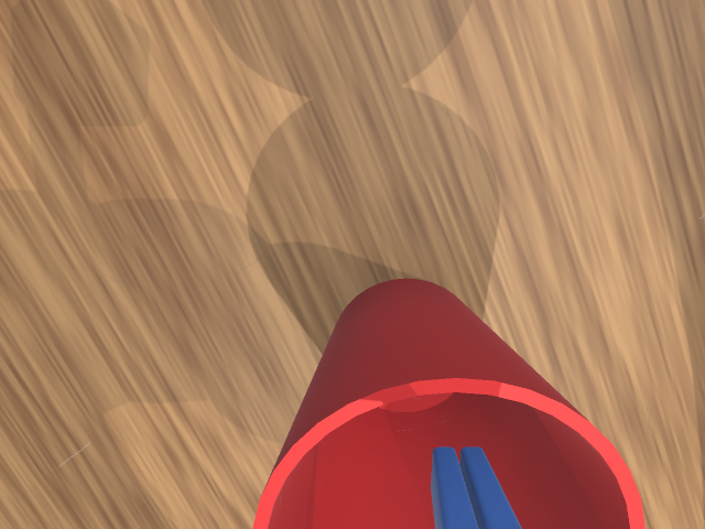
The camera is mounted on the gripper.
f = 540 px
Q1. Could you tell me how far to the left or right the cup at (400, 438) is from the fingers?
A1. Roughly 0.003 m left.

Q2. what's the forward distance to the cup at (400, 438) from the fingertips along the gripper's axis
A2. The cup at (400, 438) is 0.078 m ahead.

Q3. Is the surface at (28, 405) or the surface at (136, 206) nearer my end effector?
A3. Closer one's the surface at (136, 206).

Q4. Along the gripper's pointing direction, how far is the fingertip plane from the surface at (57, 363)?
A4. Something like 0.099 m.

